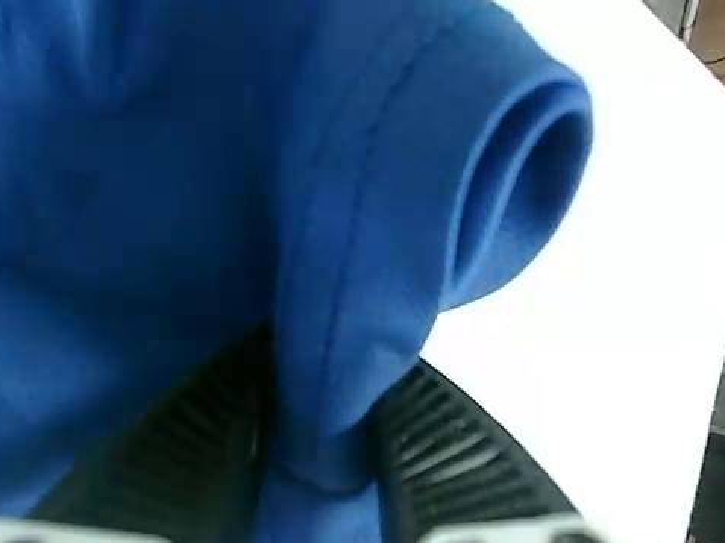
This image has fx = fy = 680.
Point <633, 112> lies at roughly 32 centimeters from the camera.
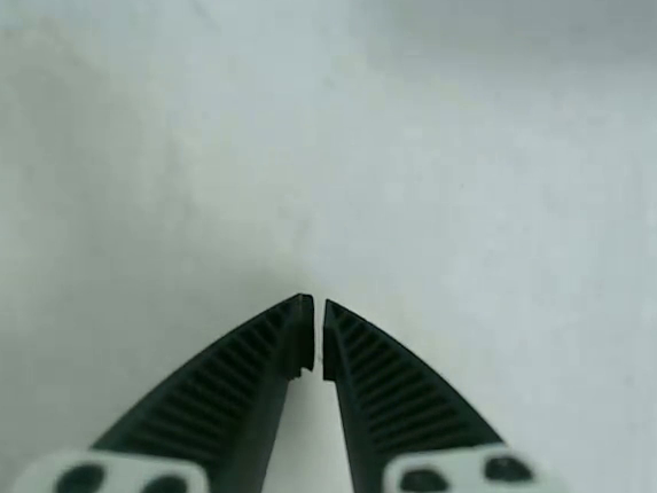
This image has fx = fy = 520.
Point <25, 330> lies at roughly 14 centimeters from the camera.
